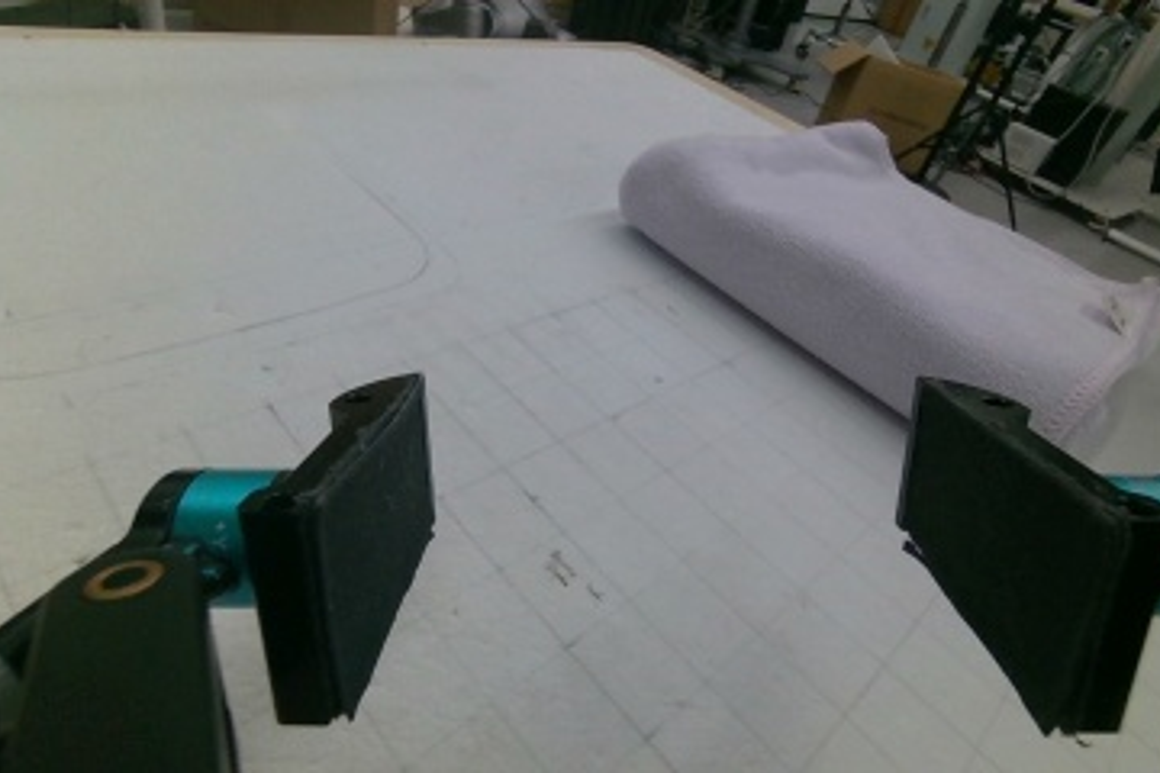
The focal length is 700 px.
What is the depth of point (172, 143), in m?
0.267
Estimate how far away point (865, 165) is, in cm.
35.5
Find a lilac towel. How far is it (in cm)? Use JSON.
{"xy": [903, 288], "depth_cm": 23.5}
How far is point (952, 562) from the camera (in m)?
0.088
